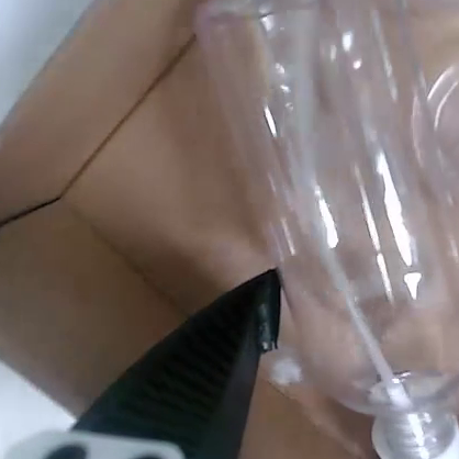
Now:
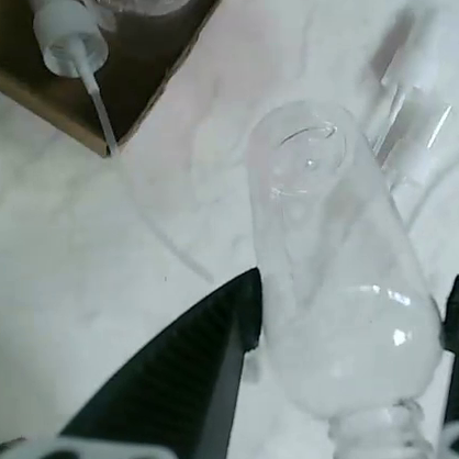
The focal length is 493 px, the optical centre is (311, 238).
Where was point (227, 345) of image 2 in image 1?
on the gripper
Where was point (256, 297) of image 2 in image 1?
on the gripper
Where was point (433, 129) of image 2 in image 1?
out of view
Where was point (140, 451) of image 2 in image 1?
on the gripper
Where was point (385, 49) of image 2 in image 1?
out of view
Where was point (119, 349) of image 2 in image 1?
out of view
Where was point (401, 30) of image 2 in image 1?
out of view
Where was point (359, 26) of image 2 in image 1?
out of view
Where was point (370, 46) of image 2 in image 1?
out of view
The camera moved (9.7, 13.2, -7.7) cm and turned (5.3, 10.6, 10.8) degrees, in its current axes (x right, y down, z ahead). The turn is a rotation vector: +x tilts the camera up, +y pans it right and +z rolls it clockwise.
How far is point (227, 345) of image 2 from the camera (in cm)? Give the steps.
In image 1: it moves with the camera, so can't triangulate
Depth ≈ 11.0 cm
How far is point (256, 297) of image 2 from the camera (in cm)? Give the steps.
In image 1: it moves with the camera, so can't triangulate
Depth ≈ 12.9 cm
